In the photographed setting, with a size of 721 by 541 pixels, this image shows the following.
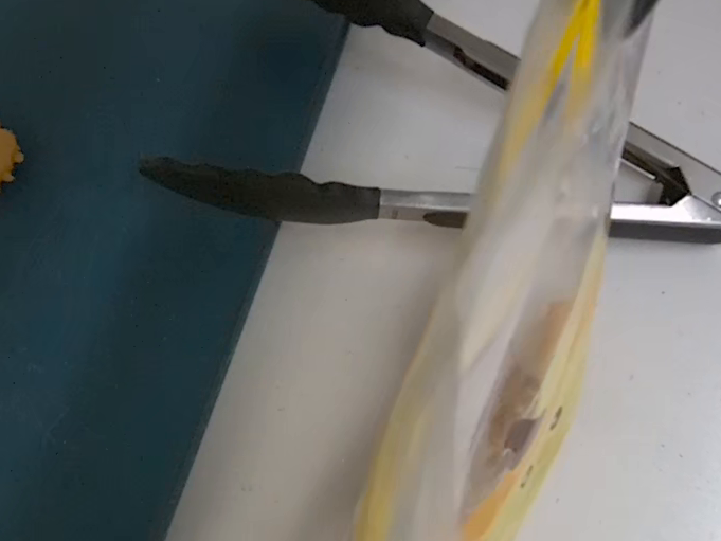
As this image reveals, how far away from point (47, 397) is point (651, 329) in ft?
0.795

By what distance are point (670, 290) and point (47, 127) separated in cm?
27.5

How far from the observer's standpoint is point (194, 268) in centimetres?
29.7

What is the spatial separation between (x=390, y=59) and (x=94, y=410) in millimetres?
188

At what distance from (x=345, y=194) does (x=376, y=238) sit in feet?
0.097

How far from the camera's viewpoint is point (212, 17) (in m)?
0.335

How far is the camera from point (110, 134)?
321mm

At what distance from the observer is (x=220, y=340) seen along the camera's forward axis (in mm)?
286

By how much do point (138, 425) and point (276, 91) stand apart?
0.479 ft

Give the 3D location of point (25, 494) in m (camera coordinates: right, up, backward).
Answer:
(-0.132, -0.084, -0.273)

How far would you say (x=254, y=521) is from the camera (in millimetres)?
265

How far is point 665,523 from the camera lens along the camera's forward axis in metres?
0.251

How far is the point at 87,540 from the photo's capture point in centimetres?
26.5

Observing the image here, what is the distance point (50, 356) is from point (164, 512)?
0.259ft

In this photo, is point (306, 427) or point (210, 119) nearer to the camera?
point (306, 427)

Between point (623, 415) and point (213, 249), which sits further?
point (213, 249)

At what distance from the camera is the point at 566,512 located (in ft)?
0.839

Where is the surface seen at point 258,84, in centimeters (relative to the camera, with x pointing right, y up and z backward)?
(-4.5, 7.5, -32.2)

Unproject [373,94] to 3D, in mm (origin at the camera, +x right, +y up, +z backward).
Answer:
(6, 70, -318)

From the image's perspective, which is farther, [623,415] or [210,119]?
[210,119]

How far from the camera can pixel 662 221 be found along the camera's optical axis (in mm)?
274
